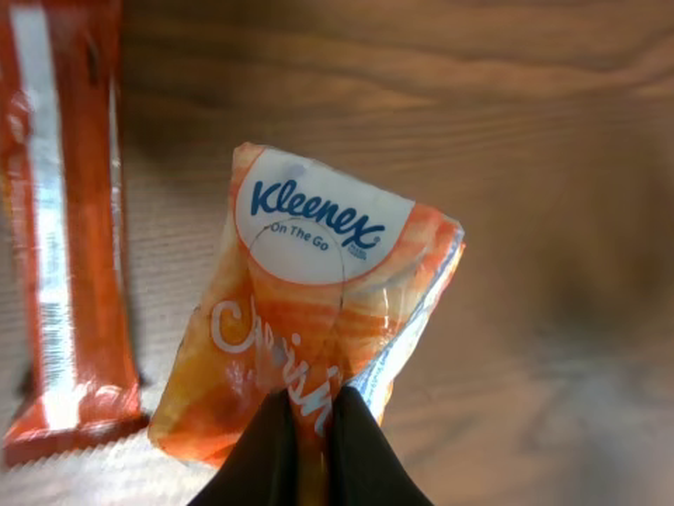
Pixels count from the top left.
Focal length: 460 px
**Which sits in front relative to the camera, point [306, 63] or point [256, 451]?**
point [256, 451]

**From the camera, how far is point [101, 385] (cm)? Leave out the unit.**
16.4

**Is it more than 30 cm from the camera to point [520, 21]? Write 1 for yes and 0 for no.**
0

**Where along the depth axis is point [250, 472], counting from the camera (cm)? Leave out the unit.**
6.1

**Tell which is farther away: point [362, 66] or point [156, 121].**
point [362, 66]

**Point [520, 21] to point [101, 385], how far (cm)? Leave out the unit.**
26.0

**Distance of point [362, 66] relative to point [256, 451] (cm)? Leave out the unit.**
18.5

